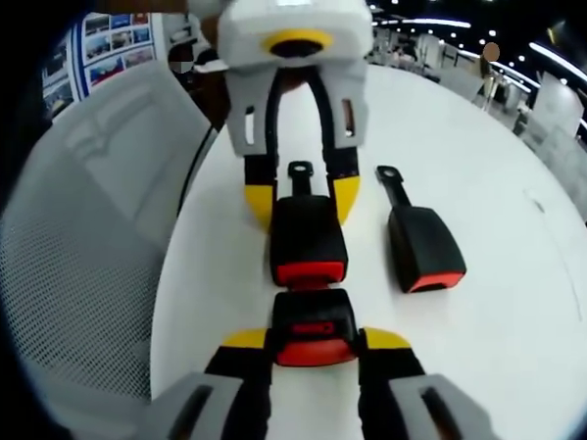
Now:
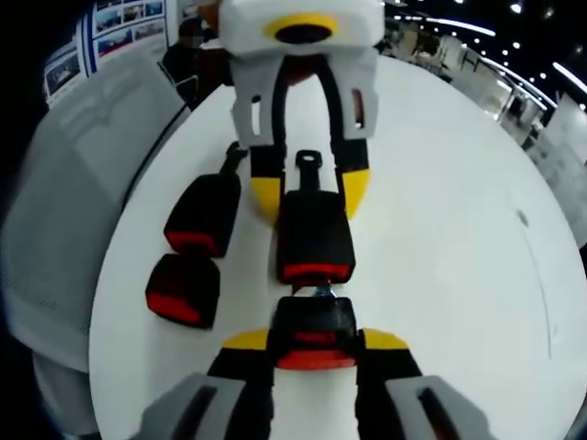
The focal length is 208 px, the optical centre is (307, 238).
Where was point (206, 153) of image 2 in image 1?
hidden
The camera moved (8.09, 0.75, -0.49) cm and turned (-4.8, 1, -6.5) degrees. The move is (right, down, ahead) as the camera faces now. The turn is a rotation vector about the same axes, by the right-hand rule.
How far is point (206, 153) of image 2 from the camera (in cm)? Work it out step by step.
Same point in image 1: hidden, so can't triangulate
Depth by eye ≈ 22.4 cm
